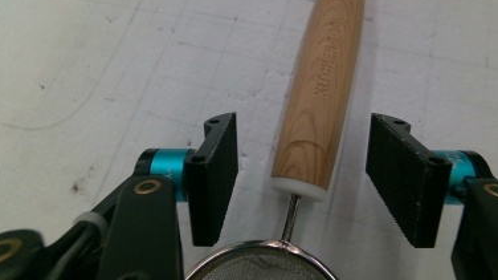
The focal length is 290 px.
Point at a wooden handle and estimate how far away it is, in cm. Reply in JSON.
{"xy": [317, 104], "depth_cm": 10.6}
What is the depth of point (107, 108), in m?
0.135
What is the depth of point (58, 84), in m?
0.142
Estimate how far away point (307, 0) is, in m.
0.147
